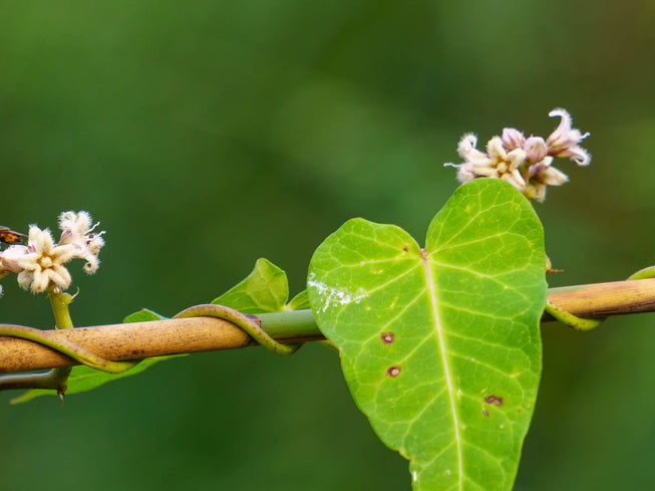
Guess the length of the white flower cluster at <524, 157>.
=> 2.5 cm
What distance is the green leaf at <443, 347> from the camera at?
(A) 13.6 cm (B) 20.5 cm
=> (B) 20.5 cm
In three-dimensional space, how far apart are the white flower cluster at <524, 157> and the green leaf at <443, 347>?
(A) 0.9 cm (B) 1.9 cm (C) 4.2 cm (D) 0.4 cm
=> (C) 4.2 cm
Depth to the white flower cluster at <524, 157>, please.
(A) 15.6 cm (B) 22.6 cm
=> (B) 22.6 cm
